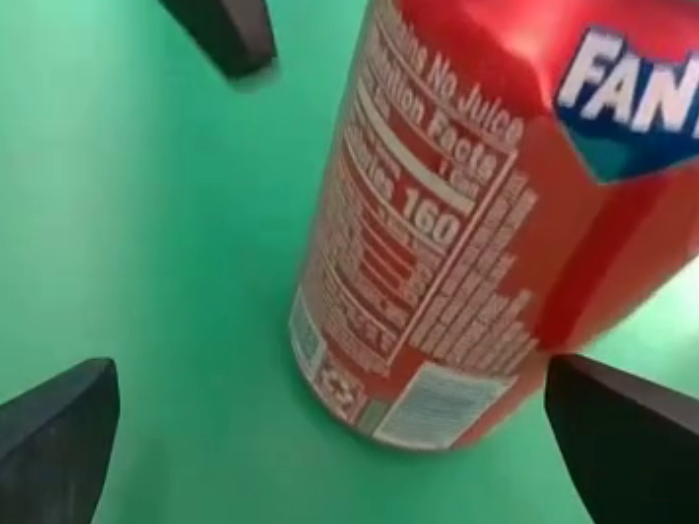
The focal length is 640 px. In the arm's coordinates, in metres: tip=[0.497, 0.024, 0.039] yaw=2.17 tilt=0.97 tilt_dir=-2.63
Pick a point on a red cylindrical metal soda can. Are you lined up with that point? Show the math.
Red cylindrical metal soda can: at (609, 75)
Spot straight below the gripper: (308, 488)
Offset right in the image ≈ 0.017 m
Offset up in the image ≈ 0.011 m
Image right, in the arm's axes = (cos(yaw), sin(yaw)) = (cos(2.17), sin(2.17)) = (-0.564, 0.826)
Image up, in the arm's axes = (-sin(yaw), cos(yaw)) = (-0.826, -0.564)
Move = offset right · image right + offset up · image up = 0.017 · (-0.564, 0.826) + 0.011 · (-0.826, -0.564) = (-0.019, 0.008) m
Target = tip + move = (0.497, 0.024) + (-0.019, 0.008) = (0.478, 0.032) m
Distance to move = √((-0.019)² + 0.008²) = 0.021 m
Lined up (within 0.02 m)? 0.021 ≥ 0.02, so no
